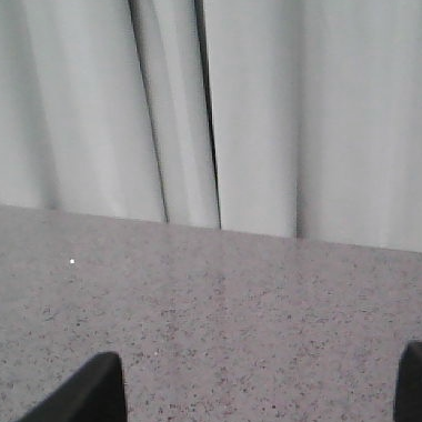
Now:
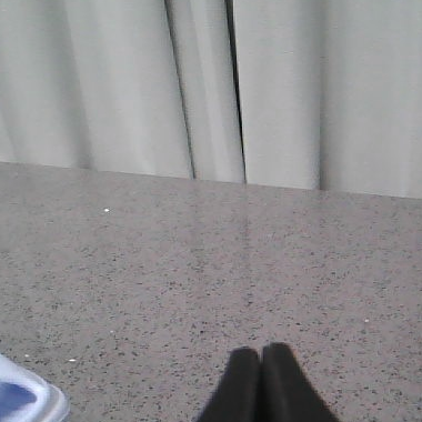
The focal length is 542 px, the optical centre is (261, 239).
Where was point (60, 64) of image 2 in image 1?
[25, 102]
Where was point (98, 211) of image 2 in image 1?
[63, 263]
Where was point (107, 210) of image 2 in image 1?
[72, 261]
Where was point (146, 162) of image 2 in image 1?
[116, 204]
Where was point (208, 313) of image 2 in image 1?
[177, 394]
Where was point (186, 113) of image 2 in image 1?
[158, 156]
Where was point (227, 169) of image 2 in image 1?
[201, 213]
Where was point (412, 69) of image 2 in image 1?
[391, 120]
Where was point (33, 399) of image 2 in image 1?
out of view
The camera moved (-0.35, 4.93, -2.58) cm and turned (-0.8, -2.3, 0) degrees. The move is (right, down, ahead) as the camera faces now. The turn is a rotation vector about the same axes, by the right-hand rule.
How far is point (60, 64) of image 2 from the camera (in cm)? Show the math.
Match in image 1: (25, 102)
Lens distortion: small
Without the rotation = (25, 102) rotated by (0.8, 2.3, 0) degrees = (50, 96)
Disparity in y = 96 - 64 = 32 px
Pixels from centre = 96 - 239 = -143 px
Depth = (focal length * move down - pixels from centre * move ahead) / disparity = (542 * 4.93 - (-143) * (-2.58)) / 32 = (2672.06 - 368.94) / 32 = 2303.12 / 32 = 72.0 cm
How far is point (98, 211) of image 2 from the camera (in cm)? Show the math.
Match in image 1: (63, 263)
Lens distortion: small
Without the rotation = (63, 263) rotated by (0.8, 2.3, 0) degrees = (87, 255)
Disparity in y = 255 - 211 = 44 px
Pixels from centre = 255 - 239 = 16 px
Depth = (focal length * move down - pixels from centre * move ahead) / disparity = (542 * 4.93 - 16 * (-2.58)) / 44 = (2672.06 - (-41.28)) / 44 = 2713.34 / 44 = 61.7 cm
